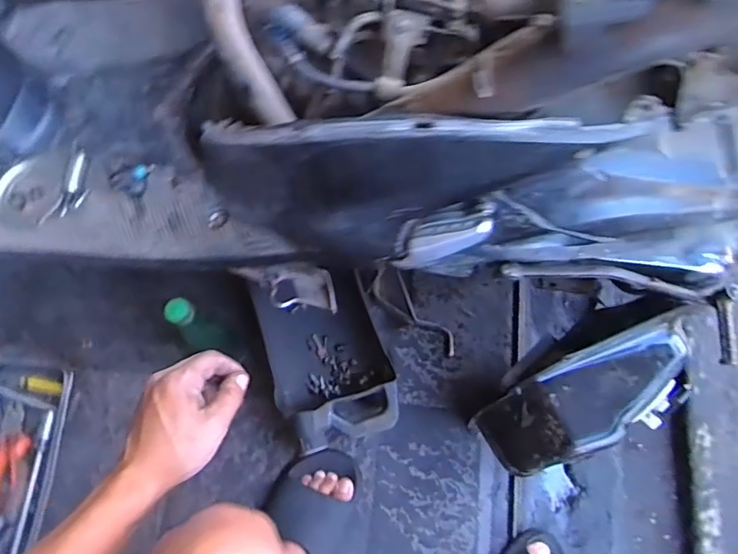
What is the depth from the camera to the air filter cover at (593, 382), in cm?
60.8
